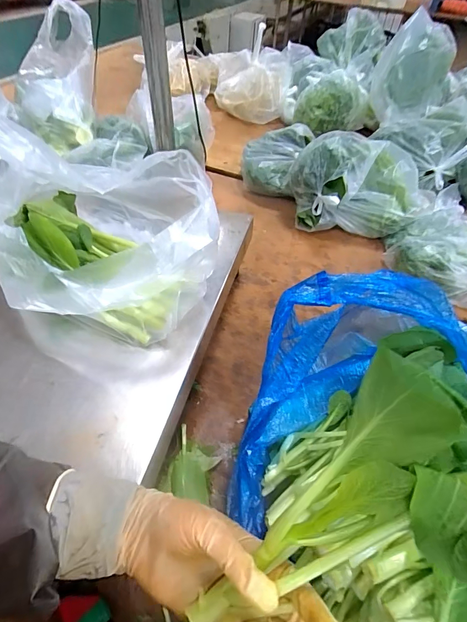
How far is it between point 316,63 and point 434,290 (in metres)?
1.335

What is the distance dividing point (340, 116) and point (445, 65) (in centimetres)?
31.7

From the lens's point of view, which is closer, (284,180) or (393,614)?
(393,614)

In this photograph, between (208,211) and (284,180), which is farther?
(284,180)

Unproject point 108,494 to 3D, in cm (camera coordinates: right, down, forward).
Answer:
(-9.9, 14.6, 27.9)

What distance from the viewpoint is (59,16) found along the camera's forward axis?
1.148 m

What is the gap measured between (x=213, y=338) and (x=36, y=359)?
0.307 metres

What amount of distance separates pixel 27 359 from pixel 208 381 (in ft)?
0.892

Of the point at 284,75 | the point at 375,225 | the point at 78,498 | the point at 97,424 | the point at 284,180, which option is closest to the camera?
the point at 78,498

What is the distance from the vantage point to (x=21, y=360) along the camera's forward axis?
44.1 cm

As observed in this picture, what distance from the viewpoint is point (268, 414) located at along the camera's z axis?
40.9 centimetres

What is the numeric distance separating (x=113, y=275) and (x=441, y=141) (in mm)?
857

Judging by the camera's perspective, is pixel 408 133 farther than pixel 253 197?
No

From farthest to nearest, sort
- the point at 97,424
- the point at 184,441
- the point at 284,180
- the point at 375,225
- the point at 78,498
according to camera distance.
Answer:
1. the point at 284,180
2. the point at 375,225
3. the point at 184,441
4. the point at 97,424
5. the point at 78,498

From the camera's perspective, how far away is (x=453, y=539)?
0.620ft

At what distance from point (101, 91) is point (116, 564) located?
74.84 inches

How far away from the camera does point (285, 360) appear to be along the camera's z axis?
41.5 centimetres

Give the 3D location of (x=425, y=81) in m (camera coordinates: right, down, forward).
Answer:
(0.580, -0.693, 1.058)

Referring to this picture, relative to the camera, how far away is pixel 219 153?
1.216 m

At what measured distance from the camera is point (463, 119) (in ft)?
2.829

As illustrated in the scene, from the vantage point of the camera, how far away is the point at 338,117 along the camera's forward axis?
1.142m

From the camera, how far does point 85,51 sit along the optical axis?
3.693 feet

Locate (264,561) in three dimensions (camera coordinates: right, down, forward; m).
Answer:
(0.021, 0.168, 0.234)
